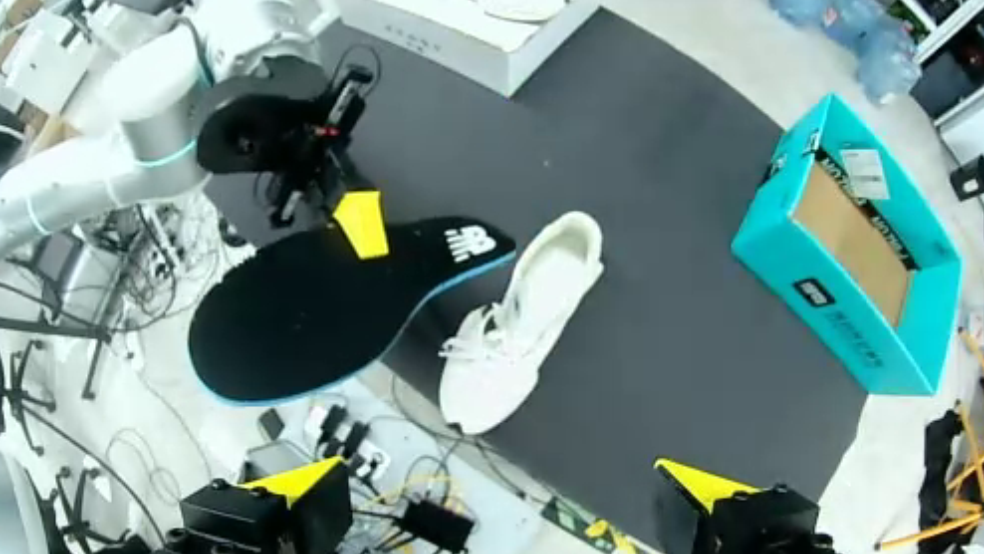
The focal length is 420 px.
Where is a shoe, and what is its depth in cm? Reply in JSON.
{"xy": [496, 351], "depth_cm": 45.2}
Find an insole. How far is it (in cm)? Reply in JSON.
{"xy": [303, 315], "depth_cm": 19.4}
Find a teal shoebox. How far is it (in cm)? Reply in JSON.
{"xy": [865, 268], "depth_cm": 54.5}
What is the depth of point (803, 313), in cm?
52.1
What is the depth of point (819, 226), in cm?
55.3
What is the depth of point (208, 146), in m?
0.205
